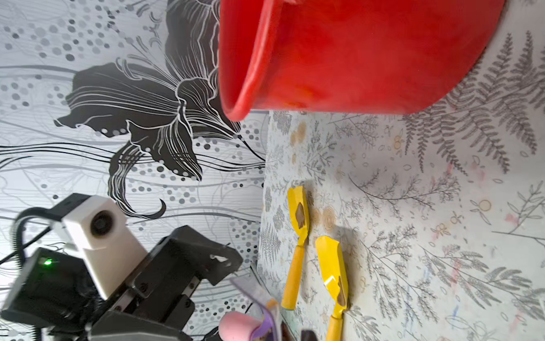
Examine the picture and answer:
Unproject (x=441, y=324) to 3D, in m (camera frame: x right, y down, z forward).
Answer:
(0.148, 0.125, 0.220)

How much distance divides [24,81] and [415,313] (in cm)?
81.0

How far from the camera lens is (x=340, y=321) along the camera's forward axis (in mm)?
352

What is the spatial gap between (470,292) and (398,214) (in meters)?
0.093

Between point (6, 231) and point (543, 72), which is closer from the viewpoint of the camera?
point (543, 72)

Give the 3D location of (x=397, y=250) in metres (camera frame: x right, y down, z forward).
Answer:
(0.133, 0.079, 0.275)

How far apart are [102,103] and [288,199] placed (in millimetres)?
477

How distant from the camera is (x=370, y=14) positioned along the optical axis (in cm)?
16.1

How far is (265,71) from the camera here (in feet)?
0.517

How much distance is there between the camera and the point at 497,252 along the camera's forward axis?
0.604 ft

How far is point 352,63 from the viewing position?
0.181m

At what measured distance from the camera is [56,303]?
0.862 feet

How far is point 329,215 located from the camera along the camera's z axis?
410mm

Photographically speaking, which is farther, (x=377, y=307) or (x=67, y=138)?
(x=67, y=138)

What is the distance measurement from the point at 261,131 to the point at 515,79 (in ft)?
2.101

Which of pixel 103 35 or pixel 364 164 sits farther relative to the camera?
pixel 103 35

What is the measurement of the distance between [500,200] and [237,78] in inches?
9.70

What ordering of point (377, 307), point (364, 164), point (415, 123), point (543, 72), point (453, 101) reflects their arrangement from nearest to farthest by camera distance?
point (543, 72), point (453, 101), point (415, 123), point (377, 307), point (364, 164)

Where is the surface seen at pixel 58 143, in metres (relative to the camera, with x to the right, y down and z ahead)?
(-0.475, -0.054, 0.650)

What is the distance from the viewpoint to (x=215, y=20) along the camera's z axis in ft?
2.383

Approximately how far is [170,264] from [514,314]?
0.930 ft

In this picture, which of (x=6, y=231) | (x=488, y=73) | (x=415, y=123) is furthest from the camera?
(x=6, y=231)

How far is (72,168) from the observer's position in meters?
0.664
